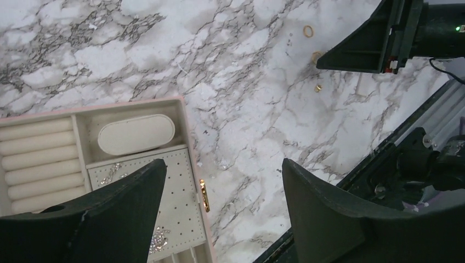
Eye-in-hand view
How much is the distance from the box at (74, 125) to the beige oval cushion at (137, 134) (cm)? 5.5 cm.
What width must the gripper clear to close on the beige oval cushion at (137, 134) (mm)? 32 mm.
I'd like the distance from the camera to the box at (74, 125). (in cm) 21.7 cm.
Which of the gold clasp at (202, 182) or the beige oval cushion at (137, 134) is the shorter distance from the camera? The beige oval cushion.
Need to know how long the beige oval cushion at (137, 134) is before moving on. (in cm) 7.1 cm.
